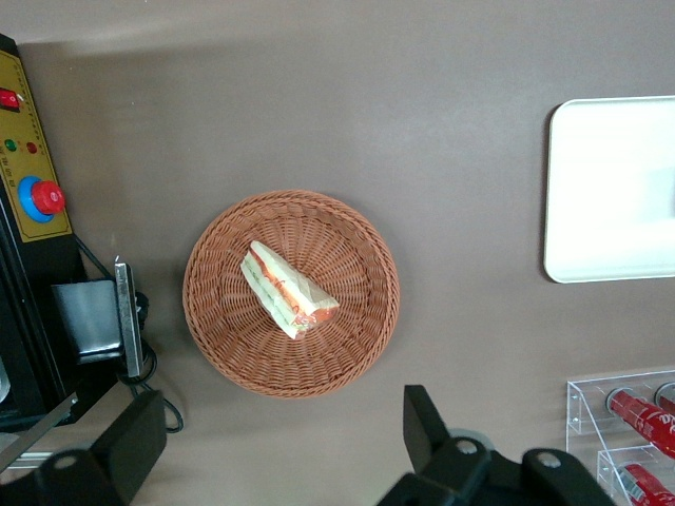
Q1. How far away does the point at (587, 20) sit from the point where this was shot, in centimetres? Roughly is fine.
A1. 56 centimetres

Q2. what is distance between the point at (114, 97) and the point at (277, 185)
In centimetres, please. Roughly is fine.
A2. 25 centimetres

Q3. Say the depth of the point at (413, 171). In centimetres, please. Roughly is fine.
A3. 58 centimetres

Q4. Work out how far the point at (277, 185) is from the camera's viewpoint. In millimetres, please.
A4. 579 millimetres

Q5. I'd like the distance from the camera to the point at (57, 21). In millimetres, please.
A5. 530 millimetres

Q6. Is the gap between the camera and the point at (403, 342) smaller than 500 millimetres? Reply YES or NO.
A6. NO

